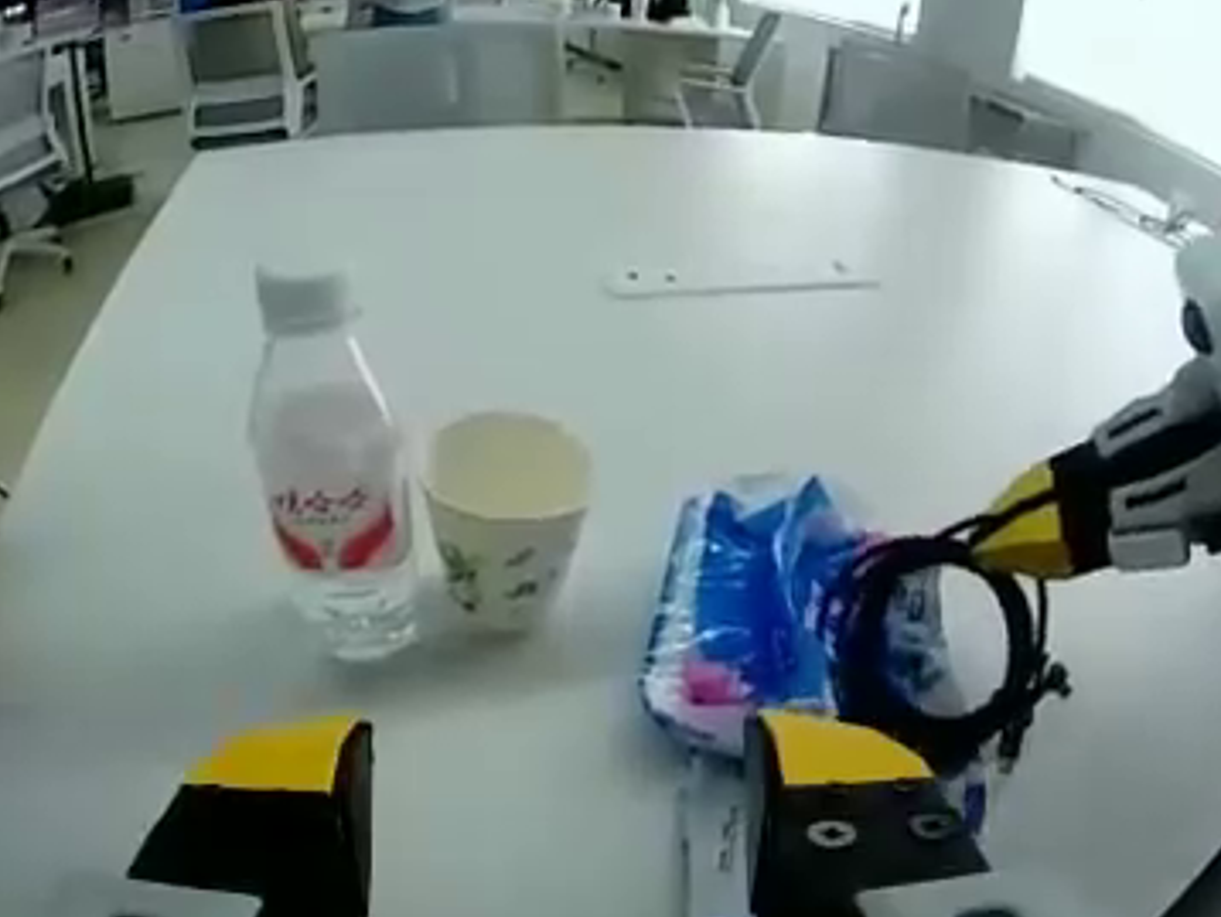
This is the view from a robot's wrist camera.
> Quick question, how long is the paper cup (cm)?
Best guess, 9.6 cm.
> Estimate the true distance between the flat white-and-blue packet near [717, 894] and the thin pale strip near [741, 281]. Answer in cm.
Close to 53.2 cm.
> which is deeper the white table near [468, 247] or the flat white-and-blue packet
The white table lies farther out.
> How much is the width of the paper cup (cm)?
I'd say 6.2 cm.
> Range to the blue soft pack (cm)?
About 30.2 cm.
